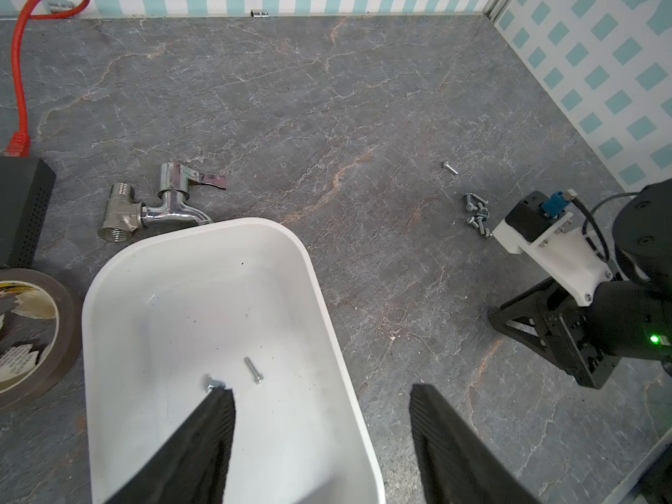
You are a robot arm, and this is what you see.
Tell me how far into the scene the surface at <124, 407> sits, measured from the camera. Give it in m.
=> Along the camera's viewing axis, the surface at <124, 407> is 0.193 m out.
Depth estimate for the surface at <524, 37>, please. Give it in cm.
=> In camera coordinates, the surface at <524, 37> has a depth of 68.2 cm.
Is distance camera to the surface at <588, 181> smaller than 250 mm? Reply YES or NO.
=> NO
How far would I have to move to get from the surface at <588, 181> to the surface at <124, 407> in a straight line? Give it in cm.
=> The 3D distance between the surface at <588, 181> and the surface at <124, 407> comes to 69.4 cm.
